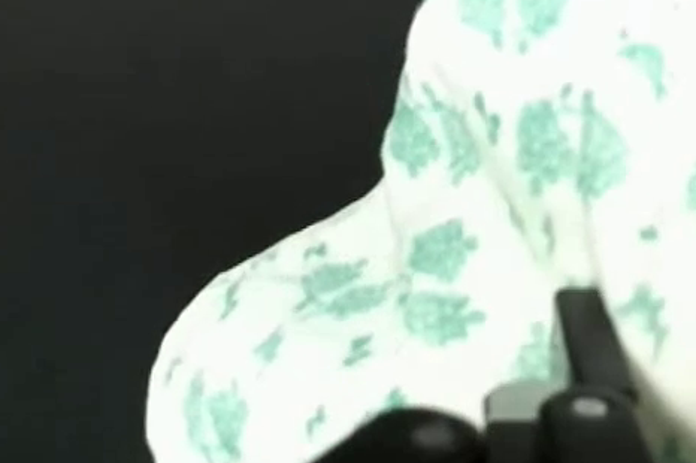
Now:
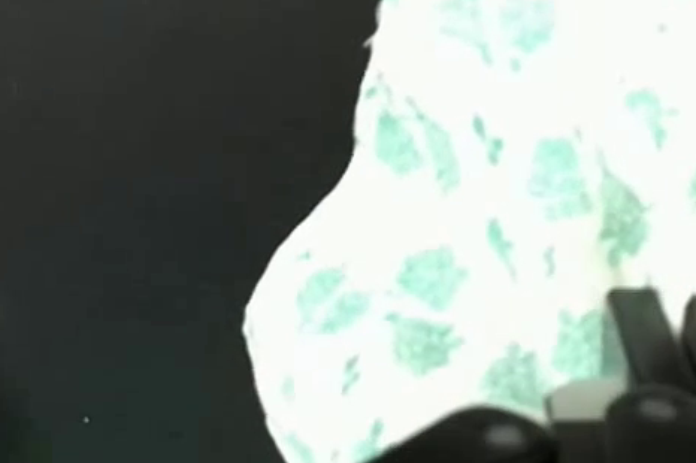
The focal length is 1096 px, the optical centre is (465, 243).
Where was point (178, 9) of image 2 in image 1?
out of view
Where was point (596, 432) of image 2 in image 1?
on the gripper
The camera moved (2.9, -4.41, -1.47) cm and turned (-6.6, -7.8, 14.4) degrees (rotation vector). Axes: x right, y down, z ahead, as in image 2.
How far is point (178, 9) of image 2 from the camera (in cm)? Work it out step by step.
Match in image 1: out of view, so can't triangulate
Depth by eye ≈ 32.2 cm
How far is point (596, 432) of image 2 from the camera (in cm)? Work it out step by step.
Match in image 1: it moves with the camera, so can't triangulate
Depth by eye ≈ 13.1 cm
